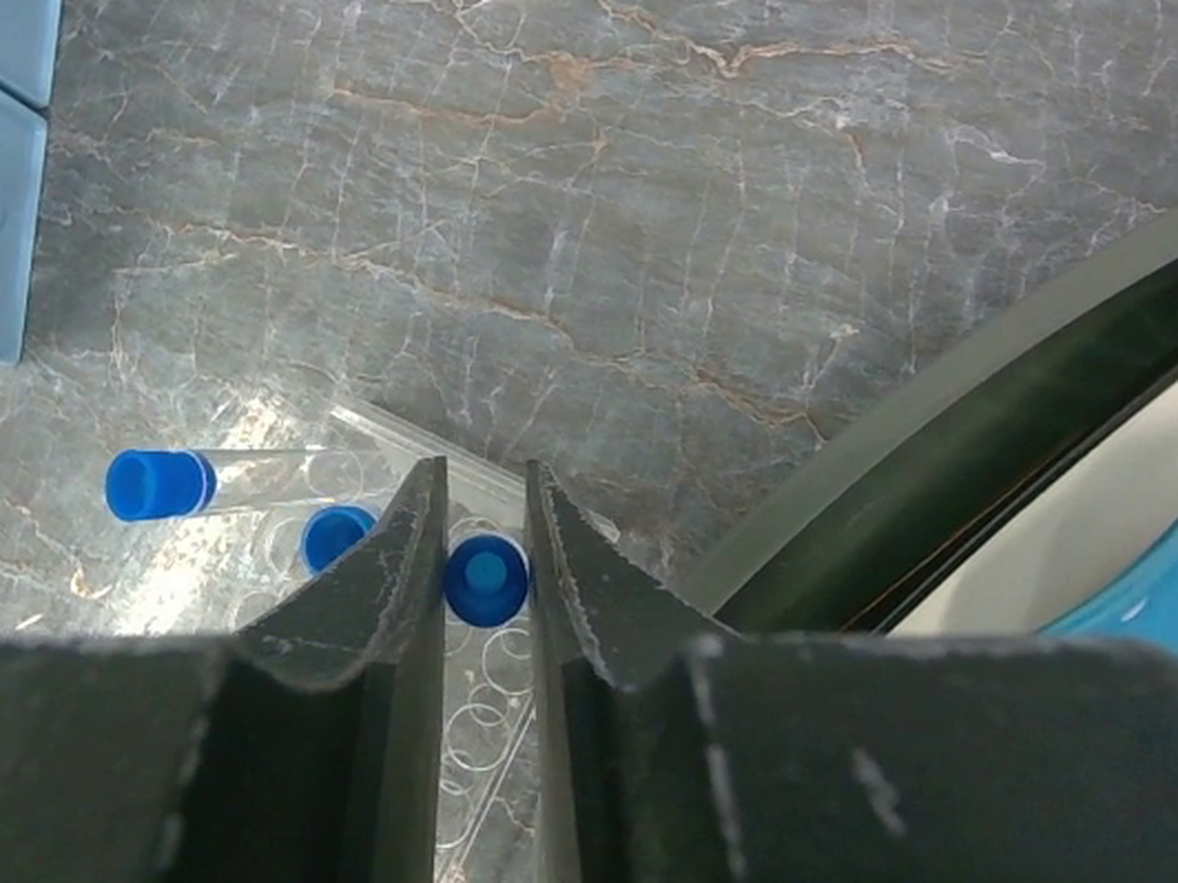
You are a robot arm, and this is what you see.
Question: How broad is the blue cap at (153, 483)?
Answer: 0.4 inches

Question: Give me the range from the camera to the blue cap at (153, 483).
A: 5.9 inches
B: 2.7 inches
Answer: A

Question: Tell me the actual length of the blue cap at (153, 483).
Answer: 0.7 inches

